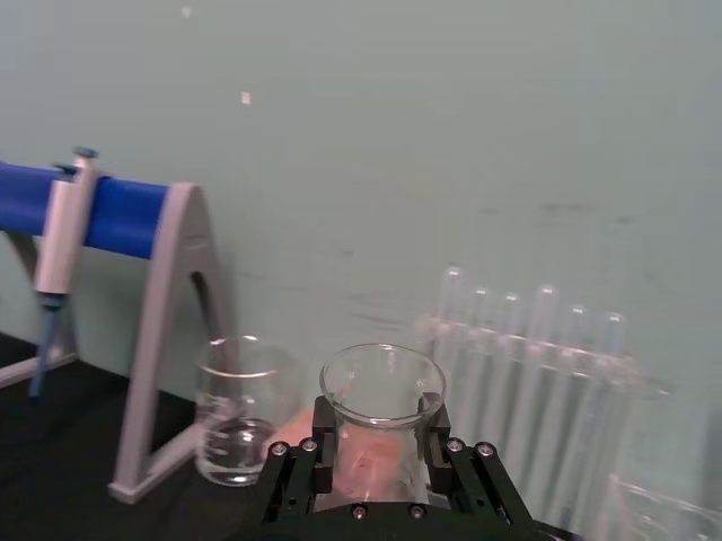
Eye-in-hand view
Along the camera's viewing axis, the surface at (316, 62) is 41 centimetres out.
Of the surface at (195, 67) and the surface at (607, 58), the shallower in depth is the surface at (607, 58).
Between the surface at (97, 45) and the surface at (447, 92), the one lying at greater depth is the surface at (97, 45).
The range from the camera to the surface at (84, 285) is 60 centimetres.
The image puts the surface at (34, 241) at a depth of 55 centimetres.
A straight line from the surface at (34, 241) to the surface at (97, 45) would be 25 centimetres long.
